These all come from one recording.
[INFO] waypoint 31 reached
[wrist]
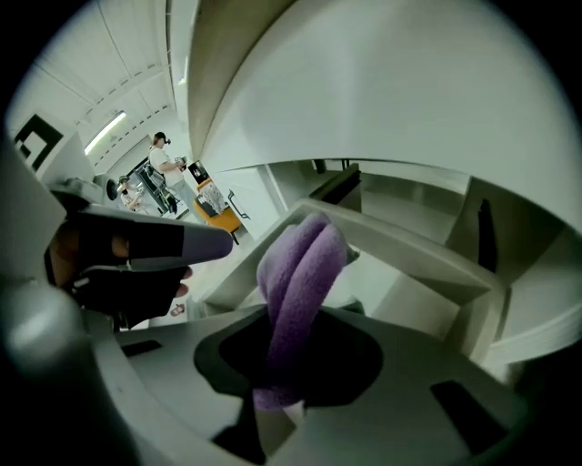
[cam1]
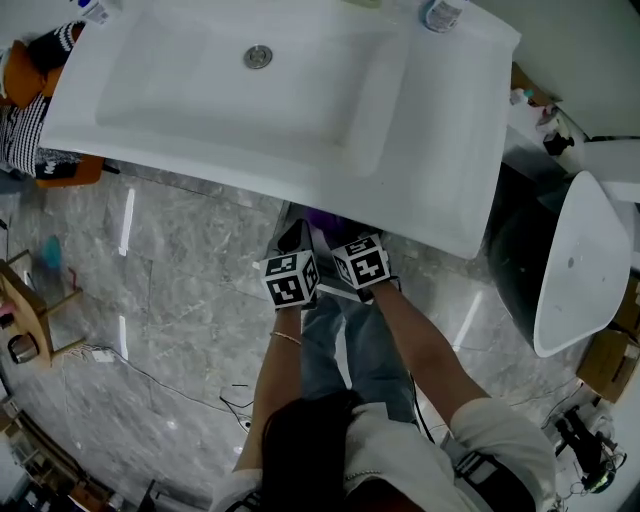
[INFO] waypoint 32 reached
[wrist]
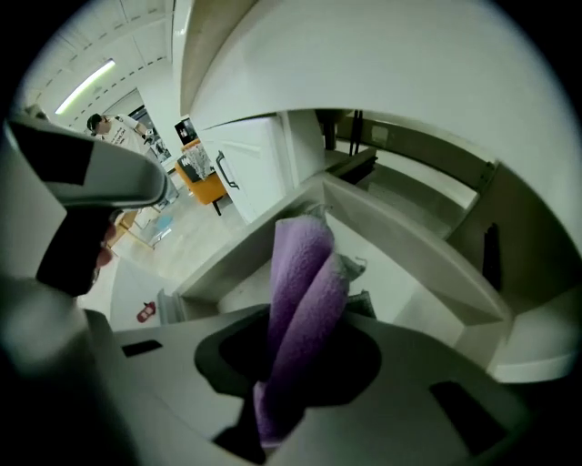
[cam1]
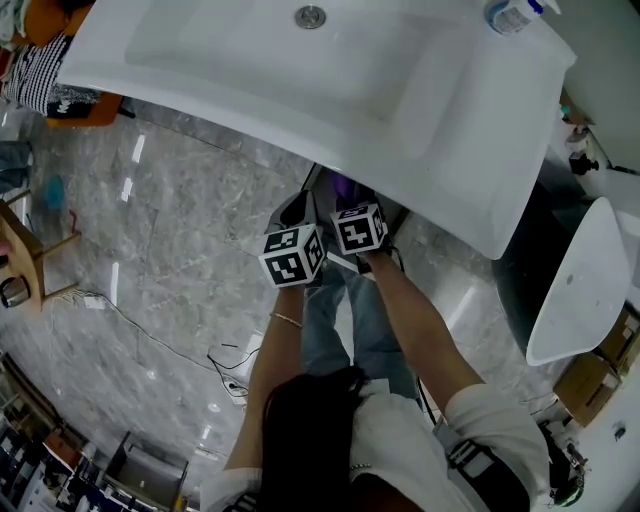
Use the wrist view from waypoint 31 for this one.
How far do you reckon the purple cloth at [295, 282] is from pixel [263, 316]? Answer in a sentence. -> I get 0.031 m.
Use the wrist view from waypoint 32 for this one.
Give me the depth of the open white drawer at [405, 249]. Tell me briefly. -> About 0.106 m from the camera.
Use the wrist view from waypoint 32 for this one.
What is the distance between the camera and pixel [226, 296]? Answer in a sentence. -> Its depth is about 0.162 m.
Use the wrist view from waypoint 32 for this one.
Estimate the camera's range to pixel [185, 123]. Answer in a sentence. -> It's roughly 2.140 m from the lens.
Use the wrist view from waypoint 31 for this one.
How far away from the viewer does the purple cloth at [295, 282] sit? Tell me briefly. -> 0.079 m, roughly.
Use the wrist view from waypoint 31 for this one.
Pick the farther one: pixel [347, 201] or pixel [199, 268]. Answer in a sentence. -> Pixel [199, 268], it's more distant.
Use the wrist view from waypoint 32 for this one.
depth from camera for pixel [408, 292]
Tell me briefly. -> Roughly 0.109 m.
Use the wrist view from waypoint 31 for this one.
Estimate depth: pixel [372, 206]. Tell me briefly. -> Maybe 0.420 m.
